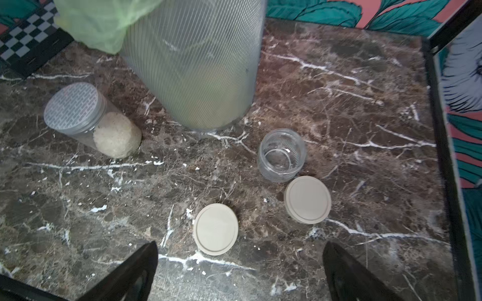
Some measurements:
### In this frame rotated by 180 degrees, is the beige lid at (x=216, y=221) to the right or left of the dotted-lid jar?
left

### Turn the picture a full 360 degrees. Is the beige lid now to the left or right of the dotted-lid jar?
right

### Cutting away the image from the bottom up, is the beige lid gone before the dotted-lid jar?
yes

